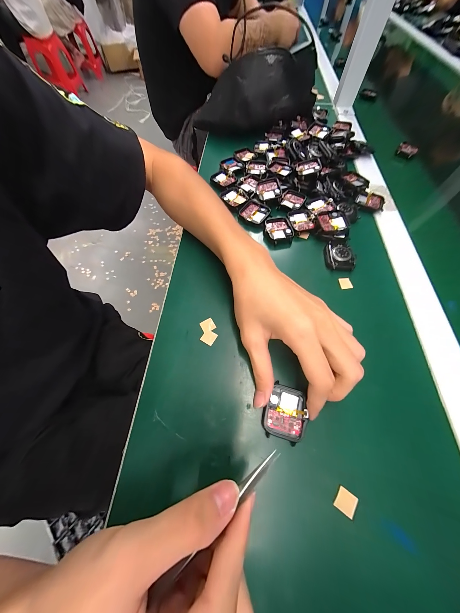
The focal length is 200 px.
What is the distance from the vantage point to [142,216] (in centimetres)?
143.9

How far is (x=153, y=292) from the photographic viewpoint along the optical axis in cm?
111.1

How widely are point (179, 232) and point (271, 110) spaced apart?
3.432 ft

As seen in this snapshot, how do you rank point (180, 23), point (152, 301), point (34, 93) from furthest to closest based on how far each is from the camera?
1. point (152, 301)
2. point (180, 23)
3. point (34, 93)

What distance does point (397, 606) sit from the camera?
0.508 feet

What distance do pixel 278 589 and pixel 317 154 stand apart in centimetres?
54.5

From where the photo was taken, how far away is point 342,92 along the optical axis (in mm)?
539

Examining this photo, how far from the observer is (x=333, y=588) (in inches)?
6.60

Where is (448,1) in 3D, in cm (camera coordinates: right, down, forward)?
(106.7, -148.7, 96.7)

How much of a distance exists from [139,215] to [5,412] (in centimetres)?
148.4

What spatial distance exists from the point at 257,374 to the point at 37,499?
0.334m

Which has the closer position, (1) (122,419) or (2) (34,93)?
(2) (34,93)

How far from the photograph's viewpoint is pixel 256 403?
0.184 m

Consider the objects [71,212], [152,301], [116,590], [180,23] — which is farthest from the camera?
[152,301]

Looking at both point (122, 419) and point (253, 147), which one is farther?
point (253, 147)

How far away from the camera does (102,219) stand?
0.259 m

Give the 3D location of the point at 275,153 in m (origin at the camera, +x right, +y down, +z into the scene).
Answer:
(0.085, -0.282, 0.367)

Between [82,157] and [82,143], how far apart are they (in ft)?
0.041

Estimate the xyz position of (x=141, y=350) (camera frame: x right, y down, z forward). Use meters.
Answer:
(-0.172, 0.089, 0.382)

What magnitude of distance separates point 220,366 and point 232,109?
1.612 feet

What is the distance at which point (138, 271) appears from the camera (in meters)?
1.181

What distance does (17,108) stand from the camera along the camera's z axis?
0.163 metres

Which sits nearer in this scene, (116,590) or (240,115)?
(116,590)
